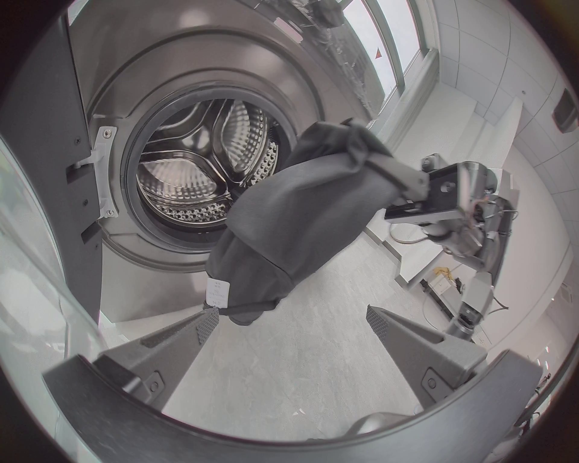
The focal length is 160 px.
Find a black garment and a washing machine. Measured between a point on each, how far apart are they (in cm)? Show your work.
Black garment: at (302, 214), depth: about 12.1 cm
Washing machine: at (220, 130), depth: about 40.8 cm
Offset across the image: about 37.1 cm
Depth offset = 40.8 - 12.1 = 28.7 cm
Straight-line distance = sqrt(offset across the image^2 + depth offset^2) = sqrt(37.1^2 + 28.7^2) = 46.9 cm
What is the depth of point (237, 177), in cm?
58.9
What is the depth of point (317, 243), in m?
0.130
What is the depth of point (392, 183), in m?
0.125
